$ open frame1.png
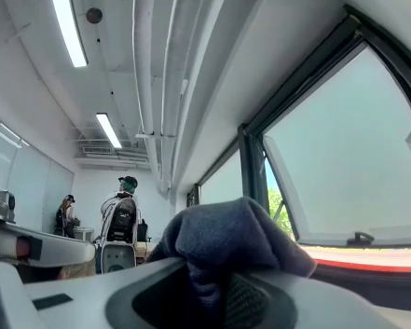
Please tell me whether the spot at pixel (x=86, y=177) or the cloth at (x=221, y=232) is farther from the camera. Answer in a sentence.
From the camera's viewpoint, the farther of the spot at pixel (x=86, y=177) and the cloth at (x=221, y=232) is the spot at pixel (x=86, y=177).
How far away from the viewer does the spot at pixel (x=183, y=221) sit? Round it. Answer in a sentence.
Along the camera's viewing axis, the spot at pixel (x=183, y=221) is 10 centimetres out.
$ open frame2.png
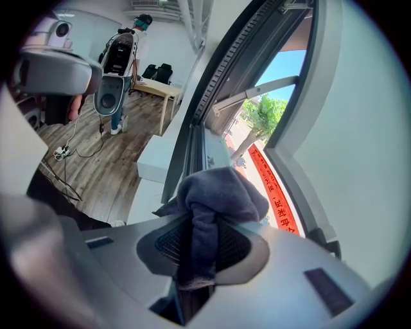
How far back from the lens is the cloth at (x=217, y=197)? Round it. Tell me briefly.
The cloth at (x=217, y=197) is at a depth of 9 centimetres.
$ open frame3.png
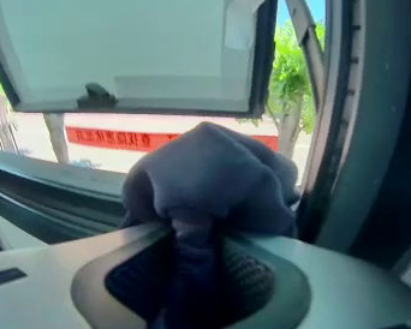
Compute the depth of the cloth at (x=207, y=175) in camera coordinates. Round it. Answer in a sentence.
The distance between the camera and the cloth at (x=207, y=175) comes out to 9 centimetres.
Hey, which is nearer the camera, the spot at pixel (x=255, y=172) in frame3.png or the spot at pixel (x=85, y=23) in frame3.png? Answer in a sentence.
Of the two, the spot at pixel (x=255, y=172) in frame3.png and the spot at pixel (x=85, y=23) in frame3.png, the one nearest the camera is the spot at pixel (x=255, y=172) in frame3.png.
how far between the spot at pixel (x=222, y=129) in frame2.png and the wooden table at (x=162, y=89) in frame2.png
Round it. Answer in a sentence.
Measured point to point, the spot at pixel (x=222, y=129) in frame2.png and the wooden table at (x=162, y=89) in frame2.png are 138 centimetres apart.
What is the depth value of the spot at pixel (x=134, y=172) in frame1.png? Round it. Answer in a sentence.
The distance between the lens and the spot at pixel (x=134, y=172) in frame1.png is 376 centimetres.
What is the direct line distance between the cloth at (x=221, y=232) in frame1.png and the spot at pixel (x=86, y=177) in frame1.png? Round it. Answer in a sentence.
distance from the cloth at (x=221, y=232) in frame1.png to the spot at pixel (x=86, y=177) in frame1.png is roughly 483 centimetres
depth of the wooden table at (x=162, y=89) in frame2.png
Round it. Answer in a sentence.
Seen from the camera, the wooden table at (x=162, y=89) in frame2.png lies at a depth of 110 centimetres.
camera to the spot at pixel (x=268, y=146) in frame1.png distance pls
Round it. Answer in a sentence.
Seen from the camera, the spot at pixel (x=268, y=146) in frame1.png lies at a depth of 89 centimetres.
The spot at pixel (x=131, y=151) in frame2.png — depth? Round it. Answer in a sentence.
The camera sees the spot at pixel (x=131, y=151) in frame2.png at a depth of 112 centimetres.
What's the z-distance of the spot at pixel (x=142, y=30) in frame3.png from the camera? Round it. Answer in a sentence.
The range from the camera to the spot at pixel (x=142, y=30) in frame3.png is 28 centimetres.
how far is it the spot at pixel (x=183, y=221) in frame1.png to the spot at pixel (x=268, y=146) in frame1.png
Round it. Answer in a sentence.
Measured in 3D, the distance from the spot at pixel (x=183, y=221) in frame1.png to the spot at pixel (x=268, y=146) in frame1.png is 92 centimetres.
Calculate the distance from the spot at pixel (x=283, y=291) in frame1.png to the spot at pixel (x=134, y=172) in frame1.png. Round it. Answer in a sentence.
The actual distance between the spot at pixel (x=283, y=291) in frame1.png and the spot at pixel (x=134, y=172) in frame1.png is close to 424 centimetres.
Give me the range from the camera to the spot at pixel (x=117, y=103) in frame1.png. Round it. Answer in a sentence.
The spot at pixel (x=117, y=103) in frame1.png appears at a camera distance of 249 centimetres.
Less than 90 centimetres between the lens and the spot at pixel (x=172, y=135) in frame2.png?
No.
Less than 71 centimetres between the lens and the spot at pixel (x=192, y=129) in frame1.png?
No.
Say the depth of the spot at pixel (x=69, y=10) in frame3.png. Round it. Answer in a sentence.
The spot at pixel (x=69, y=10) in frame3.png is at a depth of 24 centimetres.
